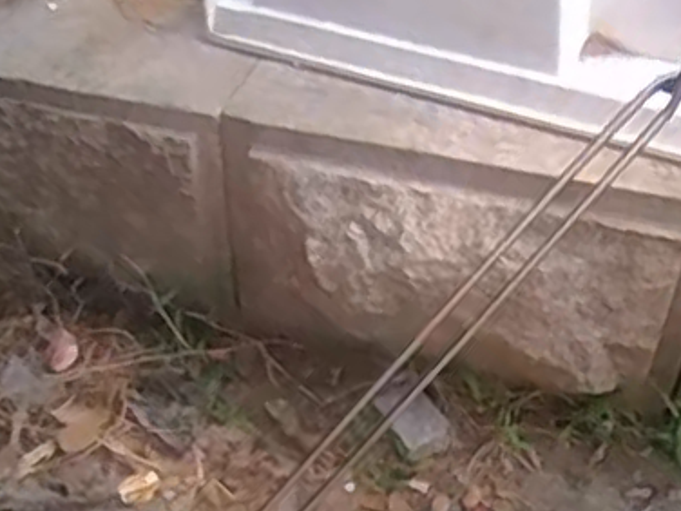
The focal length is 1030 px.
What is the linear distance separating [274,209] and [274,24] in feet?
0.626

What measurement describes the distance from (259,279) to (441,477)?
0.936 feet

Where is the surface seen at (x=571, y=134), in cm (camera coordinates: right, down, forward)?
(21.4, -11.2, 96.1)

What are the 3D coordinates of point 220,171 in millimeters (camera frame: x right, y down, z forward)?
(-121, -85, 1039)

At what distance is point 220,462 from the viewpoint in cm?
109.2

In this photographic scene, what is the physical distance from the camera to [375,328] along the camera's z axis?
3.477ft

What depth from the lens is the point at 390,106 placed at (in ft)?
3.270

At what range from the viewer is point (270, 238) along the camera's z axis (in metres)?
1.060

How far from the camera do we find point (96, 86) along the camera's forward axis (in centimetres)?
102.5

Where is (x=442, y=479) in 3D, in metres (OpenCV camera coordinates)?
(0.109, 0.238, 1.096)

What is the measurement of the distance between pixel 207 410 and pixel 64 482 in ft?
0.605

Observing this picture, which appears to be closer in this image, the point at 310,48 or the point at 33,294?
the point at 310,48

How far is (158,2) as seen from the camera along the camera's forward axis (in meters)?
1.153

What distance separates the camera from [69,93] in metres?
1.022

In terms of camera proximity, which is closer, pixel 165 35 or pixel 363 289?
pixel 363 289

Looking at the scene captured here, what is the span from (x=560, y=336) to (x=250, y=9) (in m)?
0.447

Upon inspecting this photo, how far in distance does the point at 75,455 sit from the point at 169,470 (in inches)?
3.86

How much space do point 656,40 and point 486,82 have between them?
179 mm

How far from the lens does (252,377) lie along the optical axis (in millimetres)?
1182

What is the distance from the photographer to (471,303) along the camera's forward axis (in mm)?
964
